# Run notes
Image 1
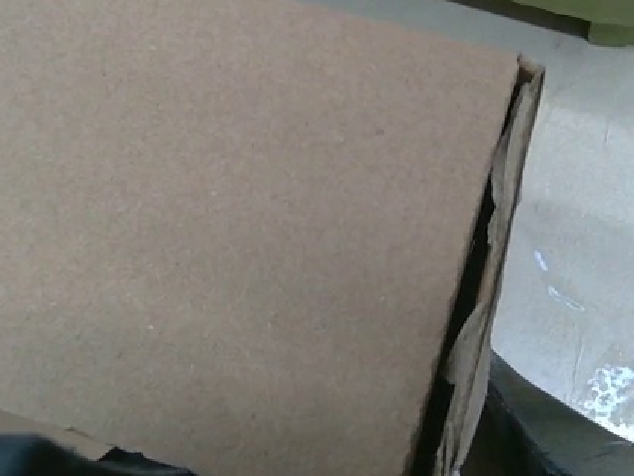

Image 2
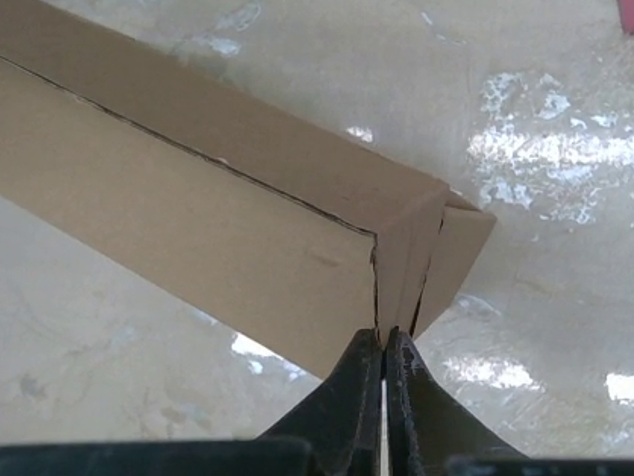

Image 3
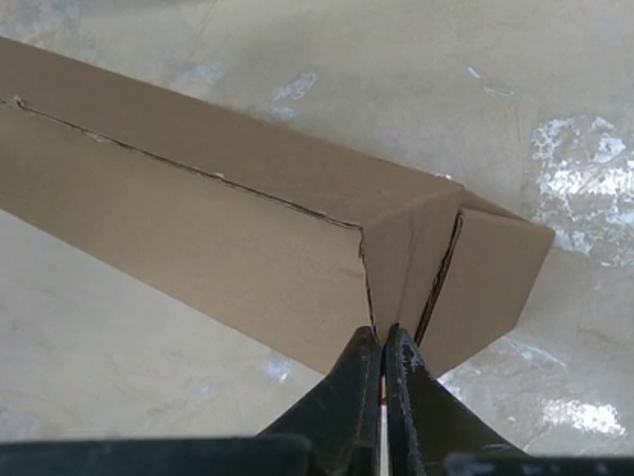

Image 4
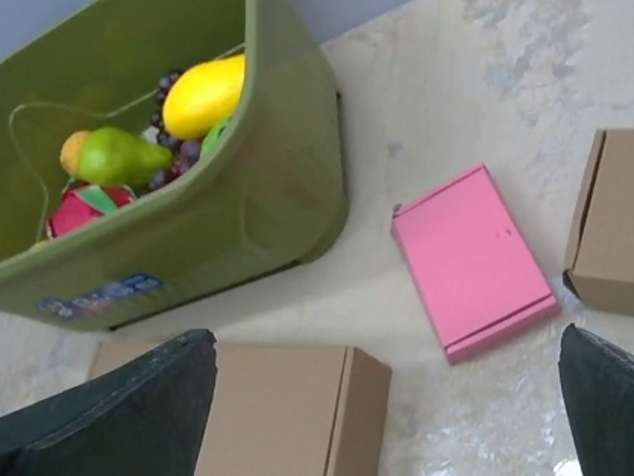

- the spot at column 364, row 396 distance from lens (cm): 40.1
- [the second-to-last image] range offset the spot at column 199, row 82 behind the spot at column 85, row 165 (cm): 21.7
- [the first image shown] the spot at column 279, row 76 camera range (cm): 7.8
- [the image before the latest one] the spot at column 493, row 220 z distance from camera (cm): 19.6
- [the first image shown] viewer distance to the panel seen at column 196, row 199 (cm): 7.4
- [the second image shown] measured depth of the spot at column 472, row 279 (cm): 33.4
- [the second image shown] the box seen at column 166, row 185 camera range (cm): 18.7
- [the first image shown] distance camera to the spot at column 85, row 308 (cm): 7.1
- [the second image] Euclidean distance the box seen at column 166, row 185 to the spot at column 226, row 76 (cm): 21.8
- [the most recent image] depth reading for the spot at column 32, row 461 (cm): 7.7
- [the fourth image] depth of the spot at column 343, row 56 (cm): 62.7
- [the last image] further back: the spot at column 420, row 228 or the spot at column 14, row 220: spot at column 14, row 220
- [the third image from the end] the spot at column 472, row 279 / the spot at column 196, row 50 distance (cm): 22.5
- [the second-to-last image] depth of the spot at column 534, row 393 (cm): 31.6
